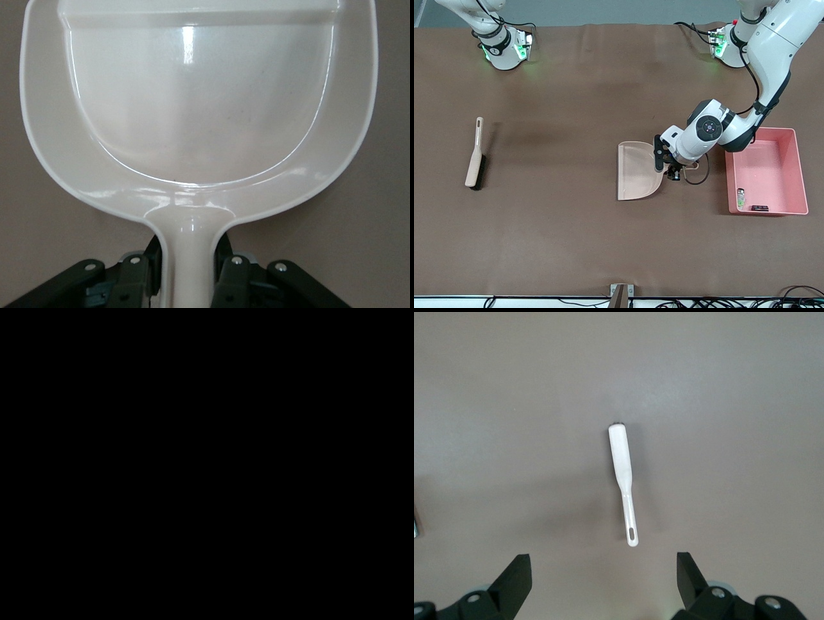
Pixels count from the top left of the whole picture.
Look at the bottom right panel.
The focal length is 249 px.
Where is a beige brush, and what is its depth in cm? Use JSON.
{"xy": [623, 482], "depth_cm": 57.3}
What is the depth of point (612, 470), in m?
0.613
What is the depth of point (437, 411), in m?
0.591
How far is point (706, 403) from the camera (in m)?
0.578
